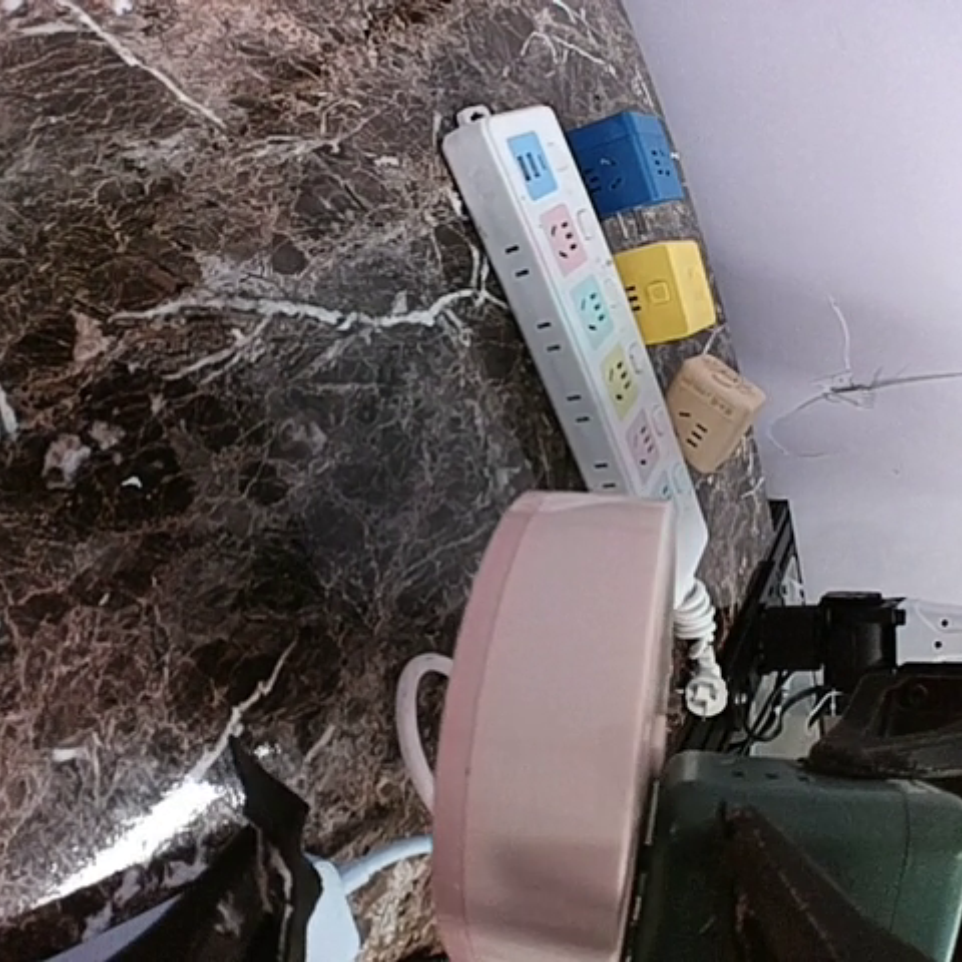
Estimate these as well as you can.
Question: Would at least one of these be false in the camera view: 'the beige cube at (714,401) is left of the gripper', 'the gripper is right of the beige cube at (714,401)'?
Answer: yes

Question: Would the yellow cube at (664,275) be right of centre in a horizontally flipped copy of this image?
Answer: no

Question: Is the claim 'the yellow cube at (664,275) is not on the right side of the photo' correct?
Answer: no

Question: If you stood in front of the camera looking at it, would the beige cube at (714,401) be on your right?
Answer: no

